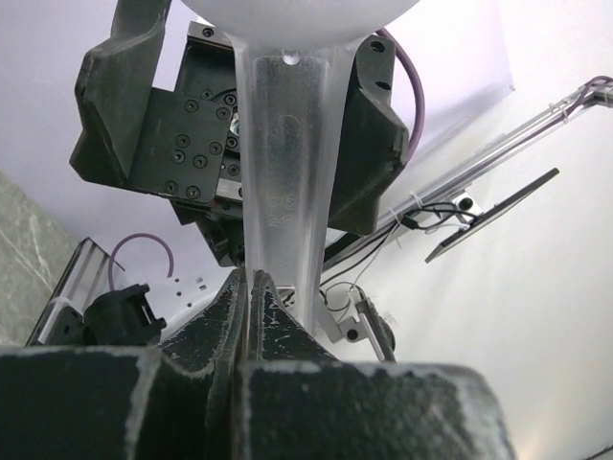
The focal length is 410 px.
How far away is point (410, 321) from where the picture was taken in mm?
1249

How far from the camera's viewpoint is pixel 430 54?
78.4cm

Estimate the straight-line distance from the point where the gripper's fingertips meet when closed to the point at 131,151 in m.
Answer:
0.074

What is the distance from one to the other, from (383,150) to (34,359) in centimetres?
11.6

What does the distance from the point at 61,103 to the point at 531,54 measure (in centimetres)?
89.0

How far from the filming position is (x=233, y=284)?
123 mm

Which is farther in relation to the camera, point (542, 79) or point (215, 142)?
point (542, 79)

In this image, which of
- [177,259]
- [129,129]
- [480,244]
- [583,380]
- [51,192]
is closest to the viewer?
[129,129]

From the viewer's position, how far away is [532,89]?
3.017ft

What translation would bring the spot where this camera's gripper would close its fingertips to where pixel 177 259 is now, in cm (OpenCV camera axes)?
(-23.1, 3.8, 63.5)

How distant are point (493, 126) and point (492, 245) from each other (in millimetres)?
385

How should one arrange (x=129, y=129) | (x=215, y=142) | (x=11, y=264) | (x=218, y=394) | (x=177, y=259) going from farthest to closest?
1. (x=177, y=259)
2. (x=11, y=264)
3. (x=215, y=142)
4. (x=129, y=129)
5. (x=218, y=394)

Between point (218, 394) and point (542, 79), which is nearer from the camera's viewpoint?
point (218, 394)

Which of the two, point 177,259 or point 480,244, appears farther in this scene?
point 480,244

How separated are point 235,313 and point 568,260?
4.712 feet

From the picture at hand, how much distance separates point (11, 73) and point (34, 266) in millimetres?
288

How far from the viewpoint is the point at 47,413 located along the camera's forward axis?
29mm

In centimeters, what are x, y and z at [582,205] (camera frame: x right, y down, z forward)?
(75.8, -6.7, 120.0)

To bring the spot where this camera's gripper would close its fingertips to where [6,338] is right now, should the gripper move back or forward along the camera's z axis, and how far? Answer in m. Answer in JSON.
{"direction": "forward", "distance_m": 0.296}

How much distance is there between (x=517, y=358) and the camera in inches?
58.07

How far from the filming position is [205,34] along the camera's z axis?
207mm

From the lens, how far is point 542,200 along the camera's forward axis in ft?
3.794

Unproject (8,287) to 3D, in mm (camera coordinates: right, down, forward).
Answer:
(-378, 72, 489)

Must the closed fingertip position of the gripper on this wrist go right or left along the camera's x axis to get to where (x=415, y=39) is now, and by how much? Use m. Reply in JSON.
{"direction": "right", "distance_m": 0.213}

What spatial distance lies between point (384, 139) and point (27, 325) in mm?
532

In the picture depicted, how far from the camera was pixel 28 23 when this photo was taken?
54.8cm

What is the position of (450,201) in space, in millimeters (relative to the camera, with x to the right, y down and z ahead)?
(265, -52, 792)
